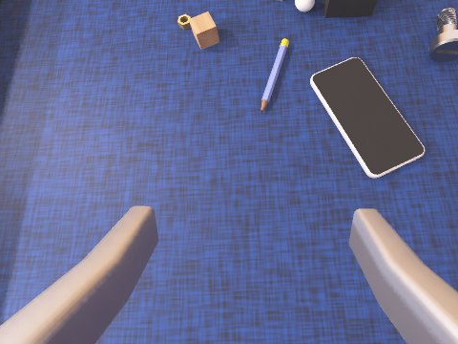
sideways offset the phone seen at (366,118) vs gripper
[centimeters] Number only. Use signs: + is right.

+12.6

What's the along-axis gap between the gripper tips and the block seen at (204,30) in centimeters? Number only.

30.9

How much should the claw move across and up or down to aim at the pencil seen at (274,74) in centimeters? Number only. Use signs: + is right and down.

+2.3, -2.7

L/R offset to the block seen at (204,30) from the tips in centimeters? Number only. Count right as positive.

-6.2

